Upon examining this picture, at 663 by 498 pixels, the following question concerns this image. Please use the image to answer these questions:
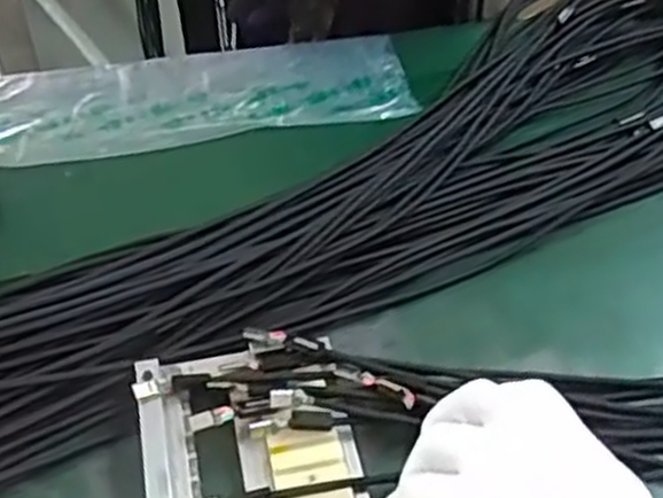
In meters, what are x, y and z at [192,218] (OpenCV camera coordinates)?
(-0.089, -0.019, 0.550)

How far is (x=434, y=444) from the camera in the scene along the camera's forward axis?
0.339m

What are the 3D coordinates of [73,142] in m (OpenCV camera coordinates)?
(-0.169, -0.070, 0.568)

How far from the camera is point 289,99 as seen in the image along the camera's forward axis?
0.599 metres

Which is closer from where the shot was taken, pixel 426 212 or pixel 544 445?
pixel 544 445

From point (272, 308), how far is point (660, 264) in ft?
0.747

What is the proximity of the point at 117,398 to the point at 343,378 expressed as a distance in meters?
0.113

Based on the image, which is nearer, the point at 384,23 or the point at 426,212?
the point at 426,212

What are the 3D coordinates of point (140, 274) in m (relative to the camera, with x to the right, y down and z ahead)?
(-0.104, 0.014, 0.473)

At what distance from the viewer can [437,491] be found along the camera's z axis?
319 millimetres

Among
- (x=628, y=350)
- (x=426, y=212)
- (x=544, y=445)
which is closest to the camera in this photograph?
(x=544, y=445)

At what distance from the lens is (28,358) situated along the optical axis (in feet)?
1.431

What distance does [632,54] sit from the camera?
62.4 cm

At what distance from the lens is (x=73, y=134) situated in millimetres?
574

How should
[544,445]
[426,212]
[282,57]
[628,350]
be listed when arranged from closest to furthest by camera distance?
1. [544,445]
2. [628,350]
3. [426,212]
4. [282,57]

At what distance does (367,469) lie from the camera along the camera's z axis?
1.340 ft

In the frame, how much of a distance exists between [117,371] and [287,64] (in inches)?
11.20

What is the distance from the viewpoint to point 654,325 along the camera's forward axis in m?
0.476

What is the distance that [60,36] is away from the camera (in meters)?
1.753

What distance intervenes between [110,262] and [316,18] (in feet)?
0.936

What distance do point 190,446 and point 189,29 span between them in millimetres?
757

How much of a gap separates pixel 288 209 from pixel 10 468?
20.0 cm

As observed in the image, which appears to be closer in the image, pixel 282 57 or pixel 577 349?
pixel 577 349
